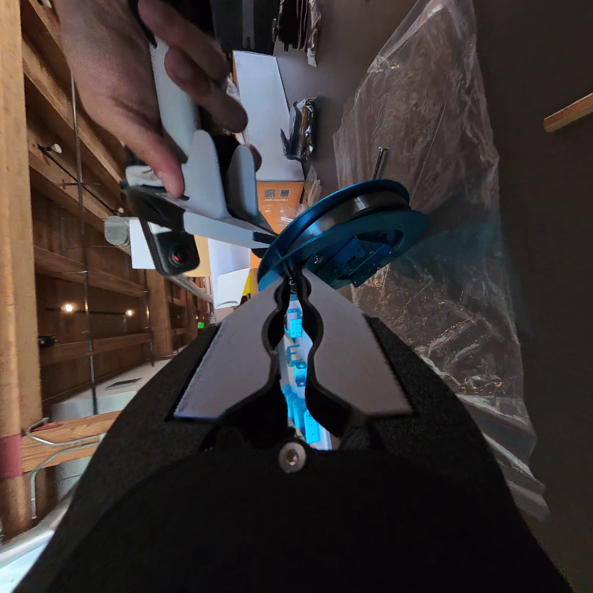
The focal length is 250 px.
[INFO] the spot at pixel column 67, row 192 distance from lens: 146.4 in
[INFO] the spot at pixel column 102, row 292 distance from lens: 195.4 in
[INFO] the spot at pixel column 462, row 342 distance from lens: 6.1 in
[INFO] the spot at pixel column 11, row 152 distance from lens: 92.5 in
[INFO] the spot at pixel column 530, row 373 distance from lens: 4.7 in
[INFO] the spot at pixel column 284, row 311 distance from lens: 5.0 in
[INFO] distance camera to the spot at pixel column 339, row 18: 10.0 in
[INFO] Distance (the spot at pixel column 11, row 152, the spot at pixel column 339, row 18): 142.2 in
